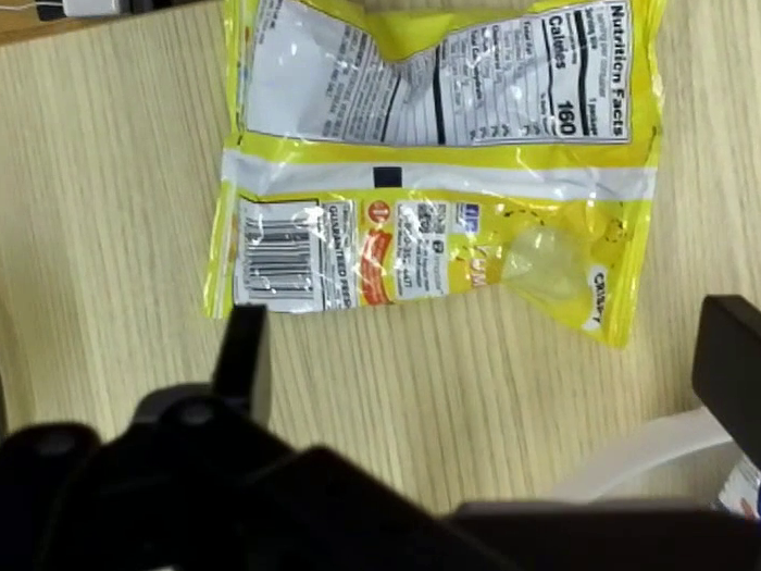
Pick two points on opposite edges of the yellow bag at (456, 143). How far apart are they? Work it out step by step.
True size ≈ 14.7 cm
Edge pixels: (230, 129), (658, 157)
Size in the image = √((658 - 230)² + (157 - 129)²) = 429 px
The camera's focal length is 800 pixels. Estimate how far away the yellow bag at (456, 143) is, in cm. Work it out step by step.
Depth = focal length · true size / size in the image = 800 · 14.7 / 429 = 27.4 cm
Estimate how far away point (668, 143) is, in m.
0.29
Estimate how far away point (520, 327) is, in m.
0.31
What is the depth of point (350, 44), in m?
0.27
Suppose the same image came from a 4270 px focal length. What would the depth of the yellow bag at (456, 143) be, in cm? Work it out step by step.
Depth = focal length · true size / size in the image = 4270 · 14.7 / 429 = 146.3 cm
